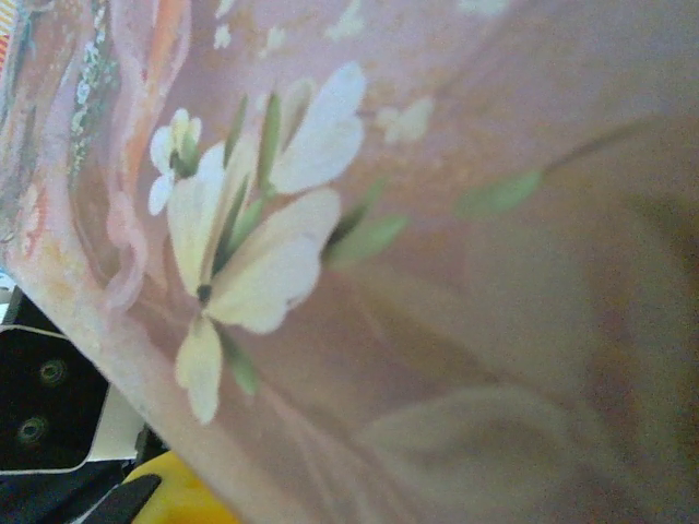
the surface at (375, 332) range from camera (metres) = 0.065
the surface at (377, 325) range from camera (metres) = 0.065
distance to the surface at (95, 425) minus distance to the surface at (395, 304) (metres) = 0.083
